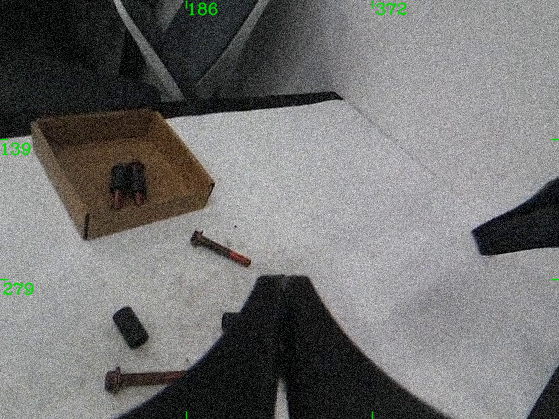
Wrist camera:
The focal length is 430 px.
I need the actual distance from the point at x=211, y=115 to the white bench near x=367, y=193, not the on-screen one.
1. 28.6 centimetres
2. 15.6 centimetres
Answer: 1.
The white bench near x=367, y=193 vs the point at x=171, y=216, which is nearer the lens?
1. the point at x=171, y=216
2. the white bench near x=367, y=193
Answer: 1.
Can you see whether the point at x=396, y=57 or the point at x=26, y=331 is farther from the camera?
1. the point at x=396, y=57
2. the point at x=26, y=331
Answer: 1.
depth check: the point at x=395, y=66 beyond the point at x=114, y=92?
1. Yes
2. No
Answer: 2.
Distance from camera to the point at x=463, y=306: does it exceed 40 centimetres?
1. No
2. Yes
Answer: 2.
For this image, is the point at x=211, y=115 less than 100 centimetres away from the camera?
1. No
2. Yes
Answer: 2.
